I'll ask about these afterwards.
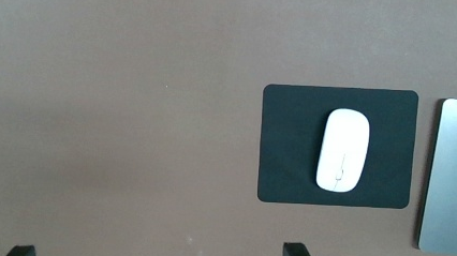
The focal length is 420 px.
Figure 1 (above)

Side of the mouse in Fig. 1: right.
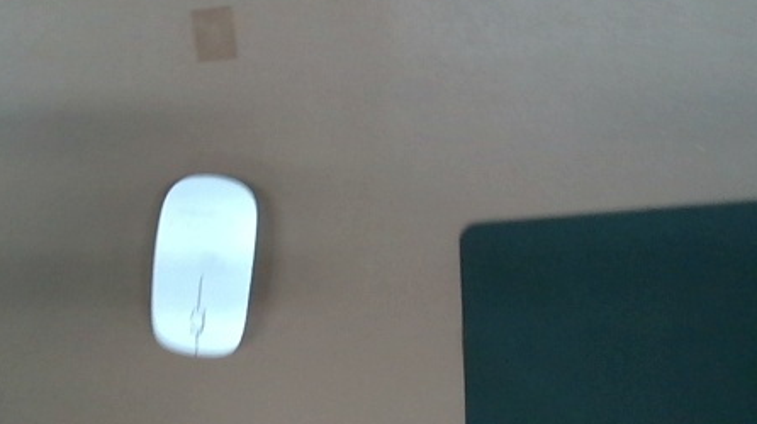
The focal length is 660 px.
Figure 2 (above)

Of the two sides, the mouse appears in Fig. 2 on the left.
